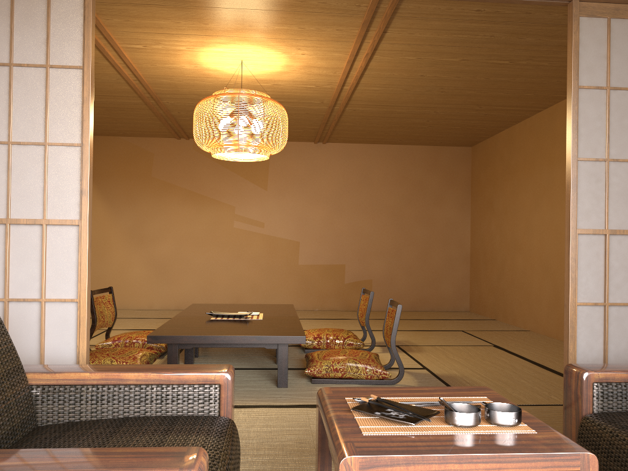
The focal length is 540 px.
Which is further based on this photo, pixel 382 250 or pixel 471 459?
pixel 382 250

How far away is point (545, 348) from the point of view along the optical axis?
518 centimetres

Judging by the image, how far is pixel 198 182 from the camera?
795 centimetres

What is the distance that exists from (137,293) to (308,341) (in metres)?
4.03

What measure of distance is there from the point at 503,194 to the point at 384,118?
193 centimetres

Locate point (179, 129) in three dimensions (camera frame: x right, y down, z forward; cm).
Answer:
(-179, -156, 721)

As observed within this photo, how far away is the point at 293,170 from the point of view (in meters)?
8.06

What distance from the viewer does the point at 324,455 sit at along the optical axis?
1546 millimetres

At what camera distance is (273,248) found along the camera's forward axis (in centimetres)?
802

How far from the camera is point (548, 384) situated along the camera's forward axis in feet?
12.3

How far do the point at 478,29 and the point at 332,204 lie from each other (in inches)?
173

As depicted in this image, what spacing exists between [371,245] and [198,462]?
7256mm

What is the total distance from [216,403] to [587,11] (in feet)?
6.86

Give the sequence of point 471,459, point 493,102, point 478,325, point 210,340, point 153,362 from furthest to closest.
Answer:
point 478,325
point 493,102
point 153,362
point 210,340
point 471,459

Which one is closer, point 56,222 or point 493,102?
point 56,222

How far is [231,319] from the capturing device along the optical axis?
13.9 feet

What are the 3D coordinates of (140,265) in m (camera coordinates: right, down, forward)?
(-2.52, 0.28, 7.88)

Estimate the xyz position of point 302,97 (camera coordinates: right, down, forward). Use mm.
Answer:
(-125, -1561, 5690)

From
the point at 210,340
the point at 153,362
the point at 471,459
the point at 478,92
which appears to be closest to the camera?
the point at 471,459

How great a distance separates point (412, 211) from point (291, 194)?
6.06 feet

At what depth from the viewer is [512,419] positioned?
1260 mm

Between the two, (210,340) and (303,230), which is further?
(303,230)

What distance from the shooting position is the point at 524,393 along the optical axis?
11.5 ft
